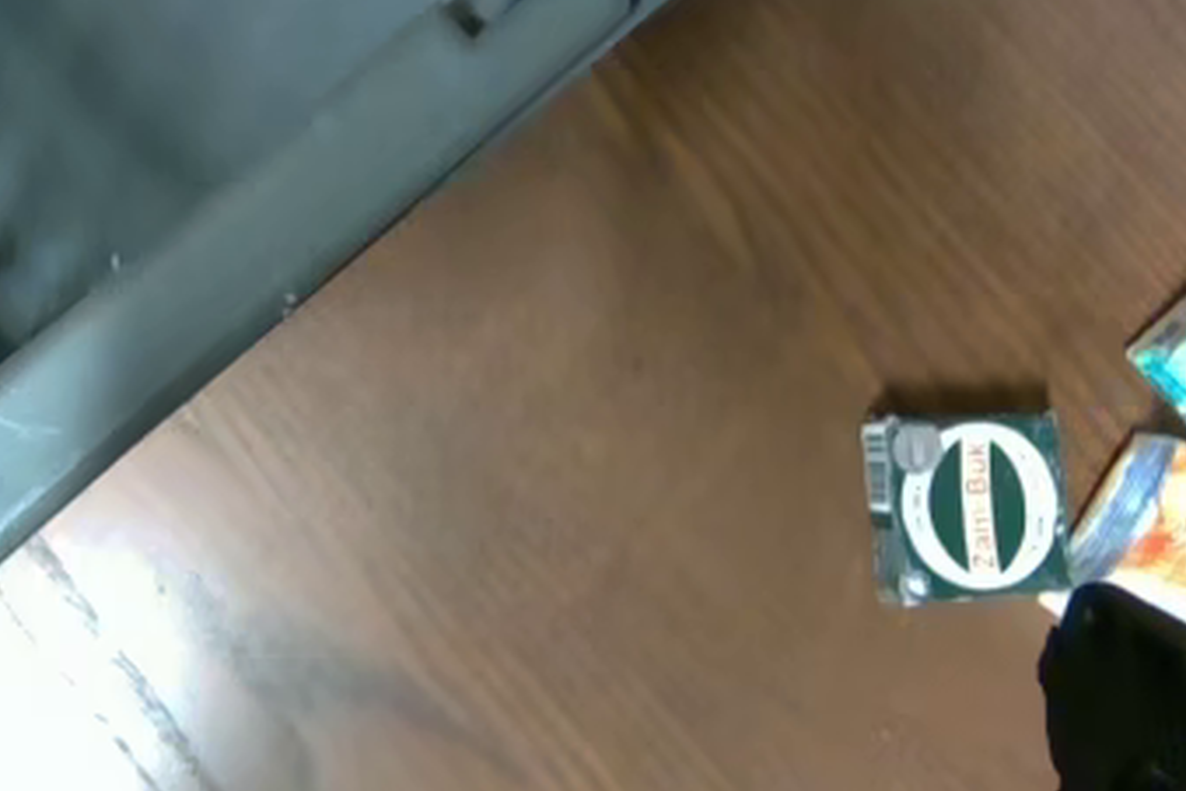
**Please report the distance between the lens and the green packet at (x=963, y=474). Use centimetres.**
Approximately 38.5 centimetres.

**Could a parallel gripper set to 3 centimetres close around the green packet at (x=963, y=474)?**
No.

